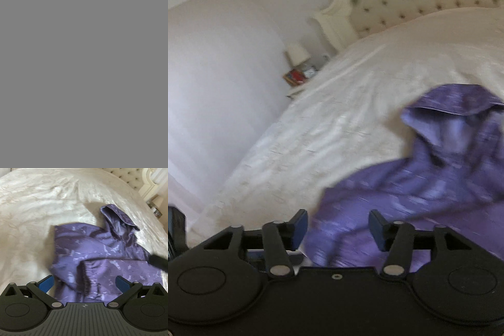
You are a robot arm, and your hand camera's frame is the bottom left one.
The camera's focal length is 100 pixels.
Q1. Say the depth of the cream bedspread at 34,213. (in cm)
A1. 28 centimeters

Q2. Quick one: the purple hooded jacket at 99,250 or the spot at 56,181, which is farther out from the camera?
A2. The spot at 56,181

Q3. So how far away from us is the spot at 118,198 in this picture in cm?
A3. 65 centimeters

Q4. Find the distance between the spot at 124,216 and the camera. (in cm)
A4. 46 centimeters

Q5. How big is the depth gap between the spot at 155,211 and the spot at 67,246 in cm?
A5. 113 centimeters

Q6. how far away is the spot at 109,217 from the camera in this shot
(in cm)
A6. 40 centimeters

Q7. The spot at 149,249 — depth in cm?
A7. 45 centimeters

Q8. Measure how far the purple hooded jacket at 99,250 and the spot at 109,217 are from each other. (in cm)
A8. 20 centimeters

